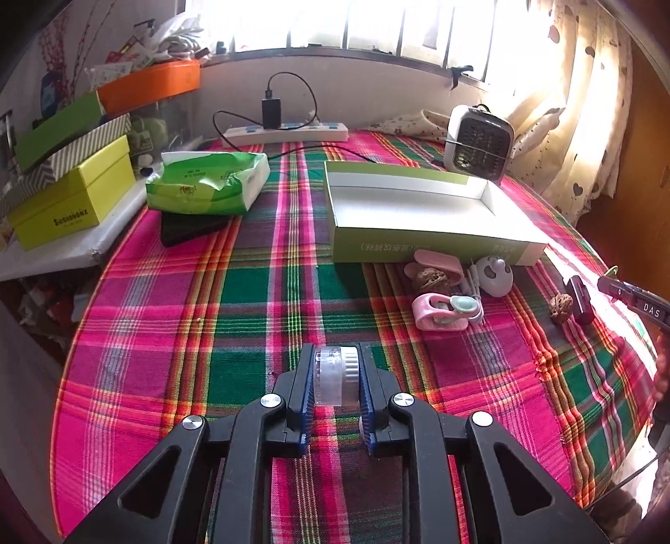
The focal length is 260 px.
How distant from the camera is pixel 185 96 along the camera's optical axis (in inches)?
15.53

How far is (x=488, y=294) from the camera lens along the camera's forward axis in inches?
8.01

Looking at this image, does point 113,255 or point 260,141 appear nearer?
point 113,255

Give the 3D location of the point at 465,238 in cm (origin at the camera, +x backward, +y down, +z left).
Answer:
(-20.0, -4.0, -11.3)

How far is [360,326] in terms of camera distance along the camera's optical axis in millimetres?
175

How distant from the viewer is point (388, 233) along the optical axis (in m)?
0.19

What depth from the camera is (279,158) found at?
0.38 metres

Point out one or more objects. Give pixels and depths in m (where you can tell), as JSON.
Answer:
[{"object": "small fan heater", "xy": [477, 142], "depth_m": 0.333}, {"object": "green tissue pack", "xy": [205, 184], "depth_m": 0.210}, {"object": "white round gadget", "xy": [496, 276], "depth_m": 0.196}, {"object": "power strip", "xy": [289, 134], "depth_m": 0.438}, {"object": "open green-and-white box", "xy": [418, 243], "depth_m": 0.200}, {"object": "walnut", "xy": [561, 308]}]

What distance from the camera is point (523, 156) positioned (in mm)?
636

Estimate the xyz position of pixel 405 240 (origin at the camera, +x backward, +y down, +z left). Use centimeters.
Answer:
(-19.8, -3.5, -5.6)

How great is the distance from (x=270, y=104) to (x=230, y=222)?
32.4 cm

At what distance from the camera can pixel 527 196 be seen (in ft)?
1.32

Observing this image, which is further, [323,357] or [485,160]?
[485,160]

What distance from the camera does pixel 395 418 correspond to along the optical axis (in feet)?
0.24

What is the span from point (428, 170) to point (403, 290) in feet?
0.64

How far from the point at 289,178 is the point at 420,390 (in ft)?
0.97

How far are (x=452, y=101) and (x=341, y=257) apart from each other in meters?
0.67

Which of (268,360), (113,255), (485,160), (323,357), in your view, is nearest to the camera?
(323,357)
